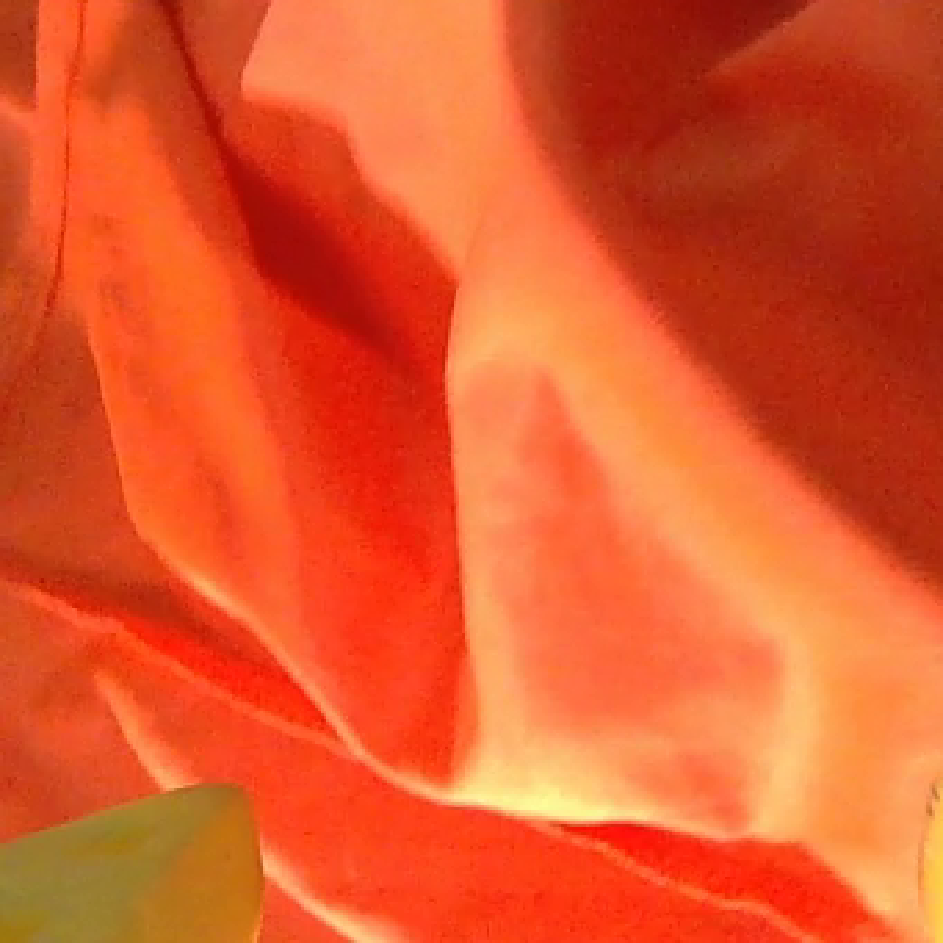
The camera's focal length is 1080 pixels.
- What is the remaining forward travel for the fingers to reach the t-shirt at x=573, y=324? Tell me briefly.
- It's 6.9 cm.
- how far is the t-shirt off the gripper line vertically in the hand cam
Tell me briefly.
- Shift 2.2 cm up to line up.
